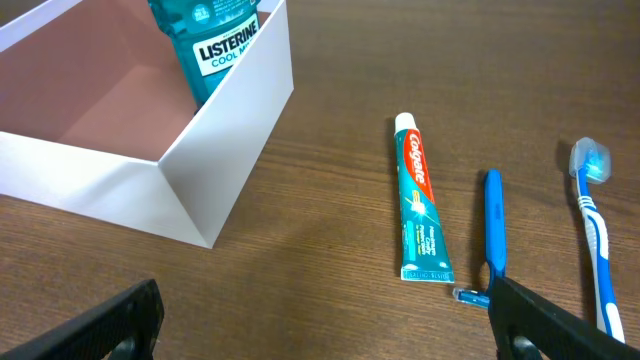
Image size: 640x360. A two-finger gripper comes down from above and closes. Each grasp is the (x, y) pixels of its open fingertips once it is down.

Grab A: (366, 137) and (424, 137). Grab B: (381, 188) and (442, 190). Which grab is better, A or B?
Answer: B

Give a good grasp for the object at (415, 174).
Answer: [[382, 190], [440, 189]]

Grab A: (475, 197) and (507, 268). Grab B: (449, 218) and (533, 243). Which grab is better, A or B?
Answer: B

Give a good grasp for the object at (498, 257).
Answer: [[467, 216], [514, 228]]

